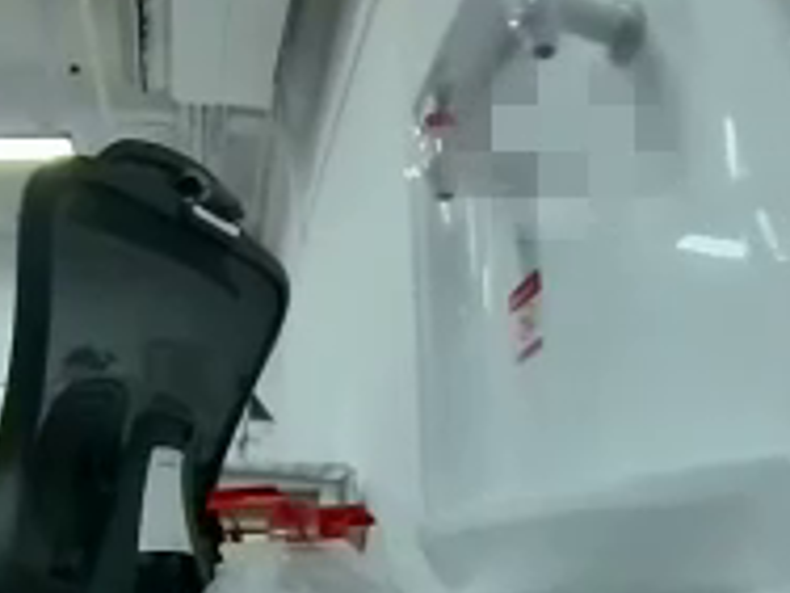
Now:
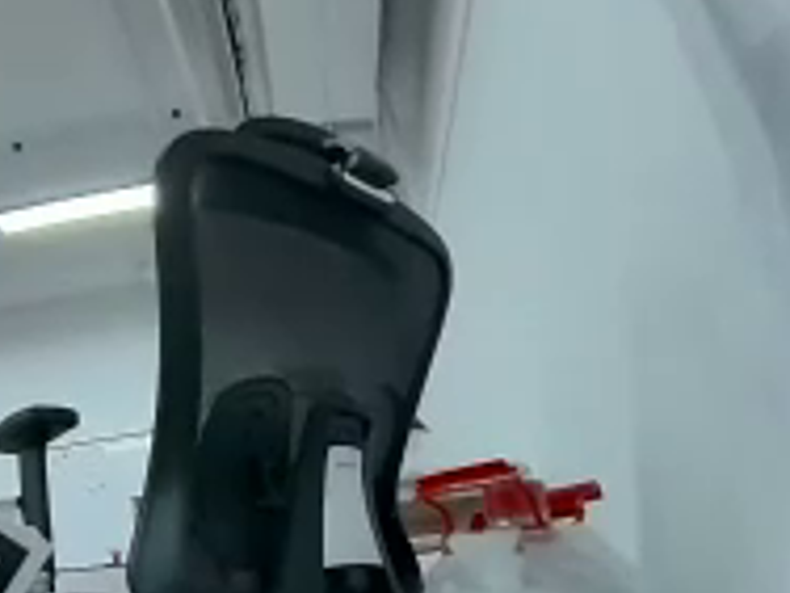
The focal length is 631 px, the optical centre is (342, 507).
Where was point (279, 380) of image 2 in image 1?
[116, 382]
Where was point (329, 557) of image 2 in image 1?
[144, 544]
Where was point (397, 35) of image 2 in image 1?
[302, 31]
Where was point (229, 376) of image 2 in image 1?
[70, 377]
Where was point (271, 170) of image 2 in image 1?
[131, 198]
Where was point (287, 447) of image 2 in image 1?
[117, 444]
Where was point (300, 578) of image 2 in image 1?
[116, 561]
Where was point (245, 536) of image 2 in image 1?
[74, 516]
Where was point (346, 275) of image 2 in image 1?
[190, 294]
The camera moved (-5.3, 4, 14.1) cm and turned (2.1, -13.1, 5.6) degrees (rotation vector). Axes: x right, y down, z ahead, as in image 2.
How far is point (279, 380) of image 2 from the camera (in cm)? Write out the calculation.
In image 1: (116, 382)
Lens distortion: too large to triangulate
Depth ≈ 80.2 cm
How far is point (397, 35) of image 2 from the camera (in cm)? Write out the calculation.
In image 1: (302, 31)
Lens distortion: too large to triangulate
Depth ≈ 263.0 cm
